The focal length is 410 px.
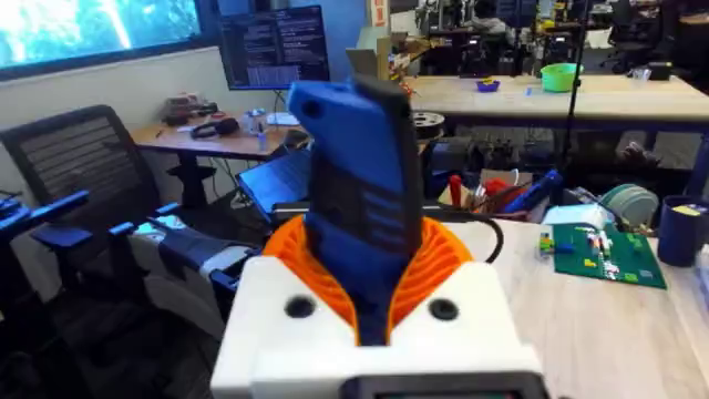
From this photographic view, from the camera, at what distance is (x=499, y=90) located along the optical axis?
7.875ft

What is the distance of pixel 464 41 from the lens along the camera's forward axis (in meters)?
2.80

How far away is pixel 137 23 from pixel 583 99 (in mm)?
2516

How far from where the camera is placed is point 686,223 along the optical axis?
0.65m

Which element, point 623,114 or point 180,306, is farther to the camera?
point 623,114

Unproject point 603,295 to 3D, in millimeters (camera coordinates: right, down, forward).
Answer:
(380, 159, 631)

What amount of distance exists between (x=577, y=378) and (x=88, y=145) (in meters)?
1.88

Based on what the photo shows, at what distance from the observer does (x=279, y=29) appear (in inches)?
73.09

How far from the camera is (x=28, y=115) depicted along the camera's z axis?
178.8 cm

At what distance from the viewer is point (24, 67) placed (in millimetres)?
1789

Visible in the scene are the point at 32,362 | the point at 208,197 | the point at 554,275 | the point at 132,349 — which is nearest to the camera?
the point at 554,275

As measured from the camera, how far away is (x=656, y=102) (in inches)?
78.14

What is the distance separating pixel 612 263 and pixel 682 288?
10.0cm

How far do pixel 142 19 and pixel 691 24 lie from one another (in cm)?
525.0

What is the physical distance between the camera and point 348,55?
227.2 centimetres

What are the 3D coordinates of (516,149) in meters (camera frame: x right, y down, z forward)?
(1.150, -0.325, 2.965)

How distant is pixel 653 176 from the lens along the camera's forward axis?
1.91 meters

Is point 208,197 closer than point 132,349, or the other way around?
point 132,349

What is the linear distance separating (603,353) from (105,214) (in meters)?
1.84

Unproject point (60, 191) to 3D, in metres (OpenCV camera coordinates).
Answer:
(-1.162, -0.009, 1.569)

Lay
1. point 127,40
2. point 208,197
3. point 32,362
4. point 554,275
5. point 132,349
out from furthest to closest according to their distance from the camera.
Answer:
point 208,197 → point 127,40 → point 132,349 → point 32,362 → point 554,275

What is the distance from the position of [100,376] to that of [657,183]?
256.8cm
